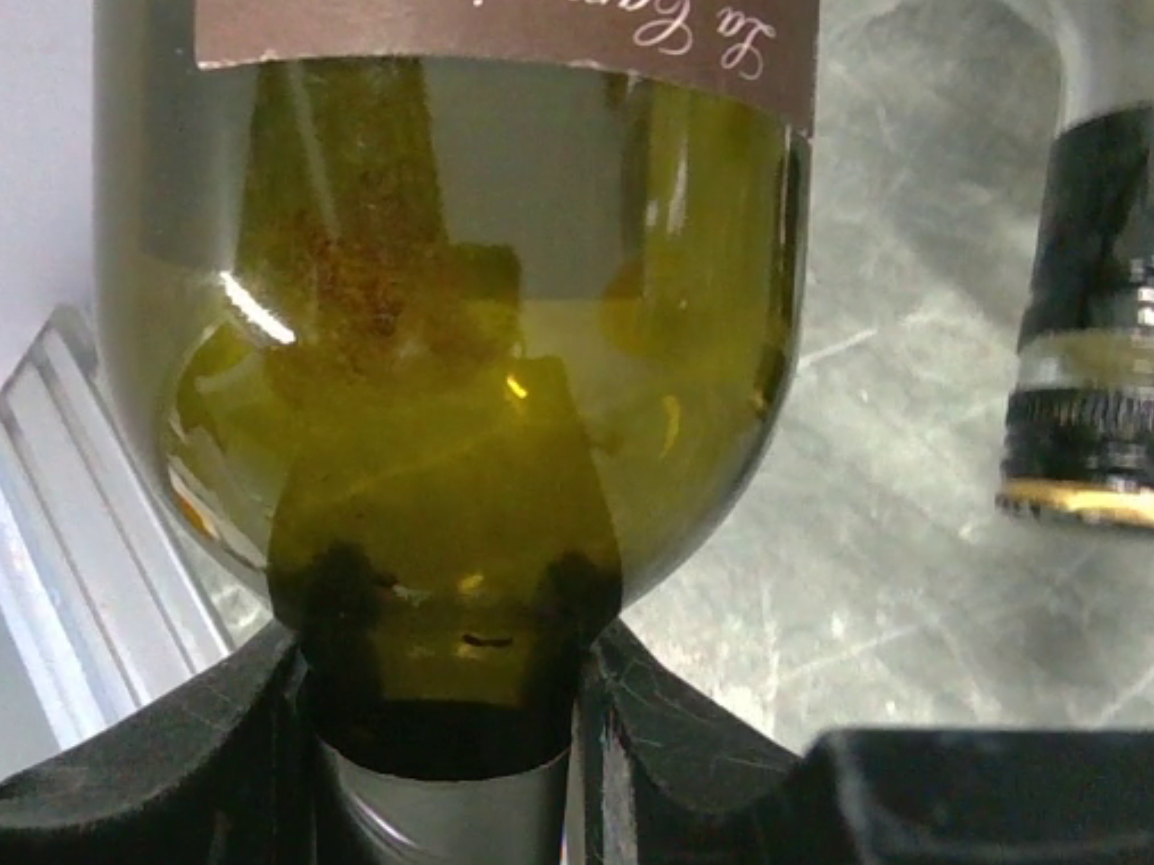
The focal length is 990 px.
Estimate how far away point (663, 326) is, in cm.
9.2
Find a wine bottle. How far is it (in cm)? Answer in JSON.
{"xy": [451, 240], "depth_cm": 8.5}
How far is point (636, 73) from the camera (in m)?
0.086
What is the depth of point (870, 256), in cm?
22.4
